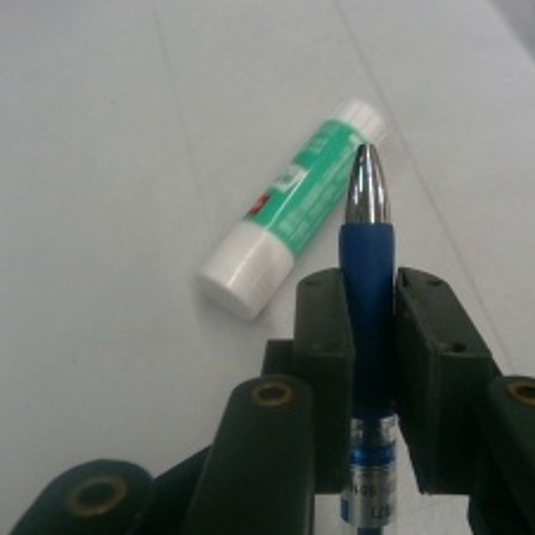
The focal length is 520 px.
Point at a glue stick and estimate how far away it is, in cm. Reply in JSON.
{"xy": [245, 268], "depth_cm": 17.3}
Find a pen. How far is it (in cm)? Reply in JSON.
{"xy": [368, 230], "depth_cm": 9.2}
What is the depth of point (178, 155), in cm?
22.2
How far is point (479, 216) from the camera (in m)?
0.212
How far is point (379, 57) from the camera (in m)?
0.250
